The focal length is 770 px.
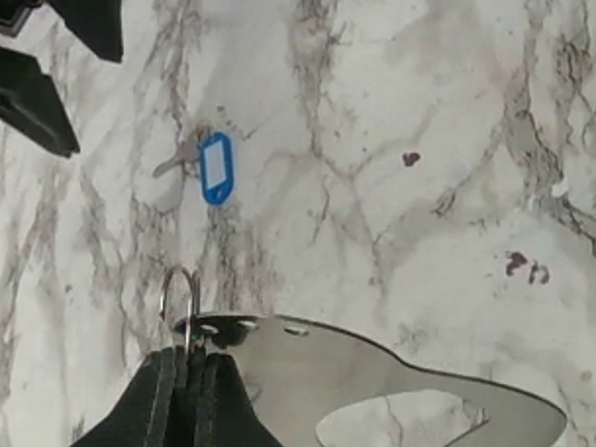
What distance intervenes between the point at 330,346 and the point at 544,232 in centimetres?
17.0

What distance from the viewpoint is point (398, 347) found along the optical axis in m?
0.33

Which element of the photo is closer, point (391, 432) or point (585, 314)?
point (585, 314)

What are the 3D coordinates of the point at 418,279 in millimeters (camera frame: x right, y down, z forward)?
(52, 25, 339)

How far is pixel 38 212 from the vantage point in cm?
59.6

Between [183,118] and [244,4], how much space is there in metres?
0.08

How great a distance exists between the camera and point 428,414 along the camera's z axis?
311mm

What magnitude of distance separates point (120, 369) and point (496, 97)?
10.31 inches

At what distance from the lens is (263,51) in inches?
18.72

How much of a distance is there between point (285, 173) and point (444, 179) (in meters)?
0.10

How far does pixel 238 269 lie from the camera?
0.42 meters

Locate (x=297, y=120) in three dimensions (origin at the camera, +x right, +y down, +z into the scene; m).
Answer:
(-0.001, -0.056, 0.431)

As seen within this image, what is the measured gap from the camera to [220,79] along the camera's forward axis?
0.50m

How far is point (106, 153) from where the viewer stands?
557 millimetres

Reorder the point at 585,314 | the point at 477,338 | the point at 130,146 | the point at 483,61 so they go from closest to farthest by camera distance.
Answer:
the point at 585,314, the point at 477,338, the point at 483,61, the point at 130,146

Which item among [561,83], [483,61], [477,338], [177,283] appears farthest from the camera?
[177,283]

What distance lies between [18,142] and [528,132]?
48.4cm

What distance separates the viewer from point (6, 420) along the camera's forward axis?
51.7cm

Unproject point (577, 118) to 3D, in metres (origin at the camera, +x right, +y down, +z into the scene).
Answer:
(0.111, -0.041, 0.320)

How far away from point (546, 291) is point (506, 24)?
0.428 feet

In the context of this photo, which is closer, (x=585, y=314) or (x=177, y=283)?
(x=585, y=314)

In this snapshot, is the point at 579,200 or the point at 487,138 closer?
the point at 579,200

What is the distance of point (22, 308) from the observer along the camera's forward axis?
0.56 meters
